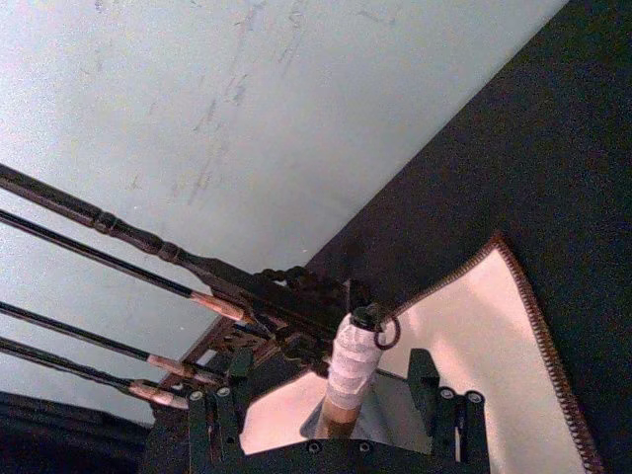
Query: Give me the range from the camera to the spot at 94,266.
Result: 21.3 inches
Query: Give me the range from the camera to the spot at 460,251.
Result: 10.2 inches
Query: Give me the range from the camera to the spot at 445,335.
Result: 9.2 inches
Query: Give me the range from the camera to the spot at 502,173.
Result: 10.1 inches
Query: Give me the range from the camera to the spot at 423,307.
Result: 10.3 inches
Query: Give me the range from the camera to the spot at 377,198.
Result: 15.6 inches
